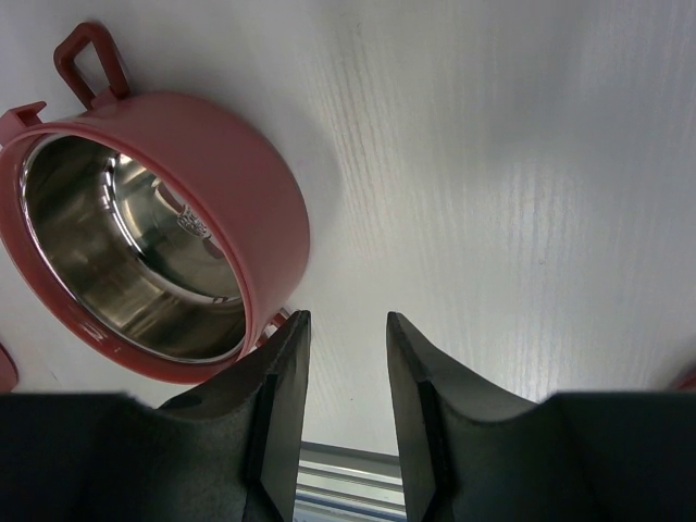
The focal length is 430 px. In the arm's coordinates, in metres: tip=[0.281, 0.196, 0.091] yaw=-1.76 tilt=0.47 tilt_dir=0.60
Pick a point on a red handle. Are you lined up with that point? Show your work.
Red handle: at (88, 33)
Going straight down, the gripper lands at: (403, 223)
Offset right in the picture ≈ -0.162 m
Offset up in the picture ≈ 0.085 m
Picture right, in the arm's axes = (cos(yaw), sin(yaw)) = (cos(-1.76), sin(-1.76)) = (-0.188, -0.982)
Picture up, in the arm's axes = (-sin(yaw), cos(yaw)) = (0.982, -0.188)
Move = offset right · picture right + offset up · picture up = -0.162 · (-0.188, -0.982) + 0.085 · (0.982, -0.188) = (0.114, 0.143) m
Goal = tip + move = (0.281, 0.196) + (0.114, 0.143) = (0.395, 0.339) m
Distance to move = √(0.114² + 0.143²) = 0.183 m
Lined up (within 0.02 m)? 0.183 ≥ 0.02, so no
